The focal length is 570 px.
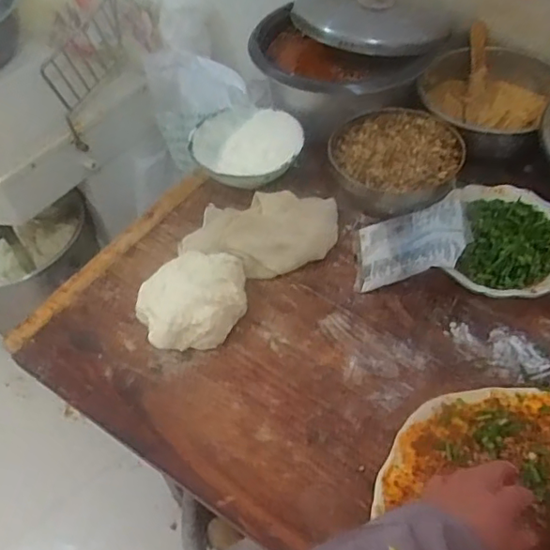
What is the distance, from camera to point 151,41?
4.146 ft

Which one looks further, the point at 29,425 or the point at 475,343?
the point at 29,425

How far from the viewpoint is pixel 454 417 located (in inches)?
24.28

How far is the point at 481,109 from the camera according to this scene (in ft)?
2.774

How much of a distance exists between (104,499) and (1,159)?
750mm

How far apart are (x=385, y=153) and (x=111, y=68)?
718mm

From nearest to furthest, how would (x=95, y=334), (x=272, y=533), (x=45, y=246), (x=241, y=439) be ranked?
(x=272, y=533) < (x=241, y=439) < (x=95, y=334) < (x=45, y=246)

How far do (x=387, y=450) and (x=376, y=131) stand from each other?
1.387ft

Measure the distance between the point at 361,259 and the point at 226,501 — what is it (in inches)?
13.78

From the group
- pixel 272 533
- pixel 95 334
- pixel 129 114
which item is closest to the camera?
pixel 272 533

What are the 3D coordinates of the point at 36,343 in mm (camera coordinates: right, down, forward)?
(-300, 87, 723)

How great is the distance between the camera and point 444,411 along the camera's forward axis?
2.039 ft

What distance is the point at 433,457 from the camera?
59.2cm

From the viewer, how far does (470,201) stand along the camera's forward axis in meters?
0.759

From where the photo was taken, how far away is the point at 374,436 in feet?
2.032

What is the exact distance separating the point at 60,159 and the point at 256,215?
24.22 inches

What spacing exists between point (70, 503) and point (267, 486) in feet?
2.786

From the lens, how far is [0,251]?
1.372 meters

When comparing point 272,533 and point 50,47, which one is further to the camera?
point 50,47

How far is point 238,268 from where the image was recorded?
29.45 inches

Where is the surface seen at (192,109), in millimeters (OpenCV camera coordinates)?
(-187, -376, 1305)

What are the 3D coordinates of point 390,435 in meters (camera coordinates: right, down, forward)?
(0.125, 0.173, 0.618)

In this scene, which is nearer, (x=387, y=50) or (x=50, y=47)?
(x=387, y=50)
